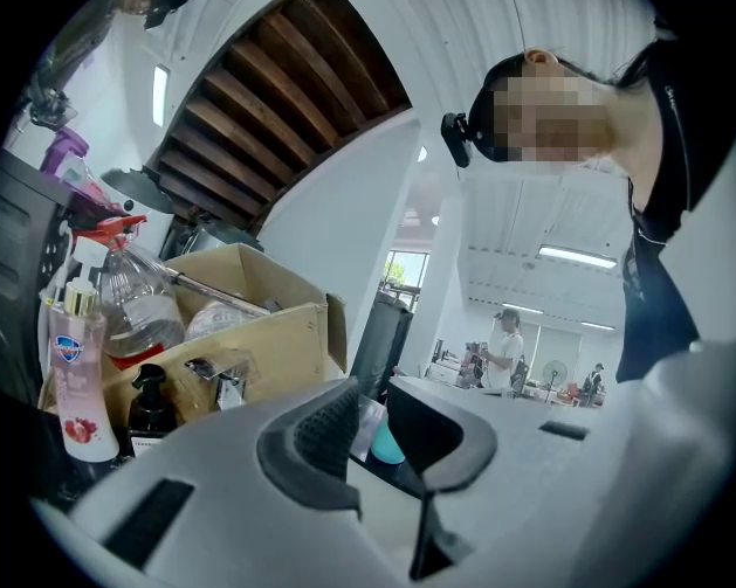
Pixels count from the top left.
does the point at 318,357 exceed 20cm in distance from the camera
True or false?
true
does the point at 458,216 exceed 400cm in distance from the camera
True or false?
false
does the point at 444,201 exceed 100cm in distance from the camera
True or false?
true
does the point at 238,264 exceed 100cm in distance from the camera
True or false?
false
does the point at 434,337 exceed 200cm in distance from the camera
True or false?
false
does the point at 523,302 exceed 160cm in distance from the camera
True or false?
true
